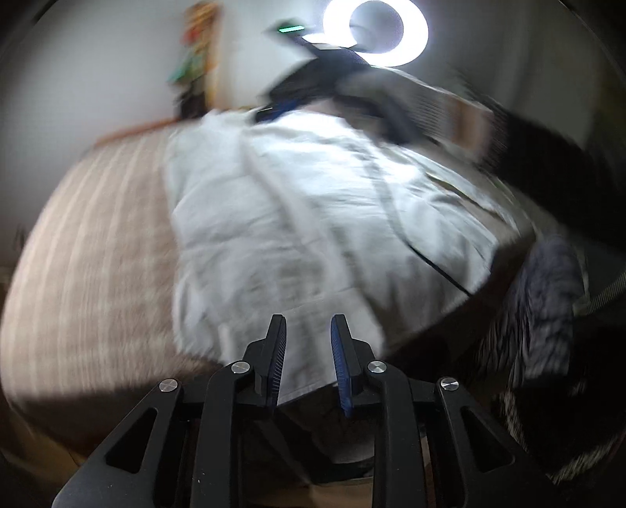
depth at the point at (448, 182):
46 cm
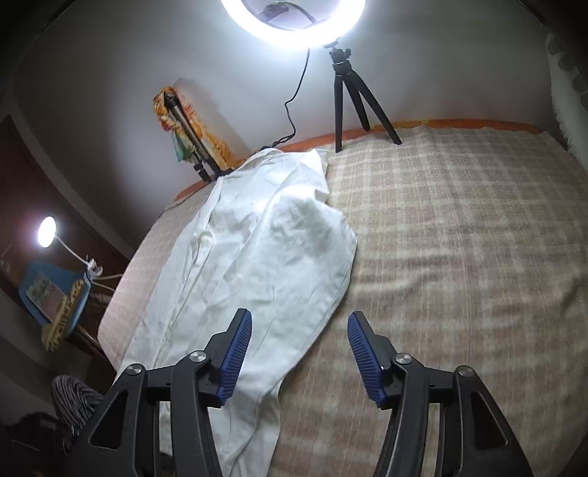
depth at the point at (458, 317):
15 cm
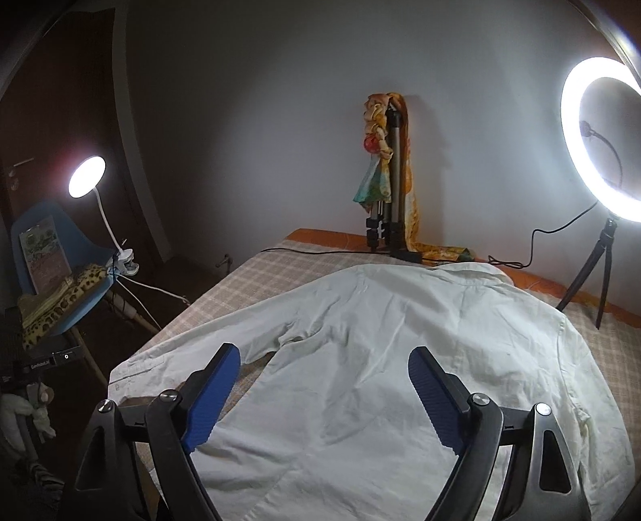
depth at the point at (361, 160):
52 cm
